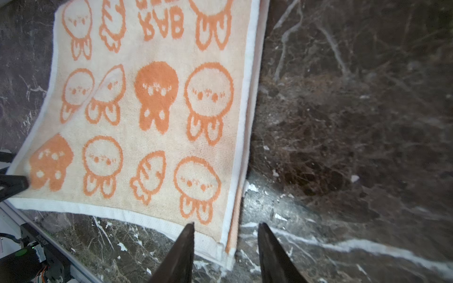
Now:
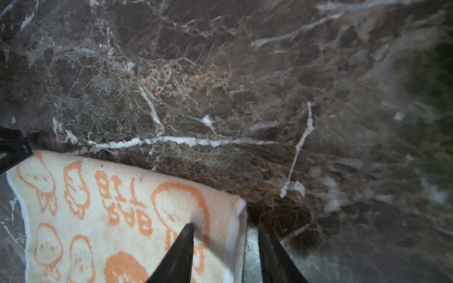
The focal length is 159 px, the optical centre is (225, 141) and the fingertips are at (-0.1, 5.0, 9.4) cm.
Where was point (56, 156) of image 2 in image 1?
out of view
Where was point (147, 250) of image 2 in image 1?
[178, 49]
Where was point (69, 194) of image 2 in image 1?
[104, 26]
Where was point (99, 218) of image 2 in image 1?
[134, 41]
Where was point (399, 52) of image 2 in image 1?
out of view
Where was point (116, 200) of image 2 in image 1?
[152, 5]
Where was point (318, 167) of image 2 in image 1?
out of view
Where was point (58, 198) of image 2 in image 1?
[92, 39]
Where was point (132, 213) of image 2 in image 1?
[166, 16]
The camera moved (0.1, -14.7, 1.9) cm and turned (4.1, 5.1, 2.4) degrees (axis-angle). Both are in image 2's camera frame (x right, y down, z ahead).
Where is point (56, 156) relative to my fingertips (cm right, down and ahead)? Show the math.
In image 1: out of view, so can't triangulate
Depth ≈ 15.2 cm
Right of the camera = (x − centre x) × depth ÷ focal length = (56 − 225) × 15.2 ÷ 159 = -16.2 cm
Down from the camera = (y − centre y) × depth ÷ focal length = (156 − 141) × 15.2 ÷ 159 = 1.4 cm
From the fingertips = (right, down, depth) − fingertips = (-16.2, 1.4, 15.2) − (-0.1, 5.0, 9.4) = (-16.1, -3.6, 5.8) cm
If I closed now, would that point be between the fingertips? no
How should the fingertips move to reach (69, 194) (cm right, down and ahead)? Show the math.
In image 1: (104, 26)
Lens distortion: small, but non-square pixels can throw off triangulation
Depth ≈ 15.4 cm
Right of the camera ≈ -15.2 cm
Down from the camera ≈ 4.8 cm
From the fingertips = (right, down, depth) − fingertips = (-15.2, 4.8, 15.4) − (-0.1, 5.0, 9.4) = (-15.1, -0.2, 6.0) cm
If I closed now, would that point be between the fingertips? no
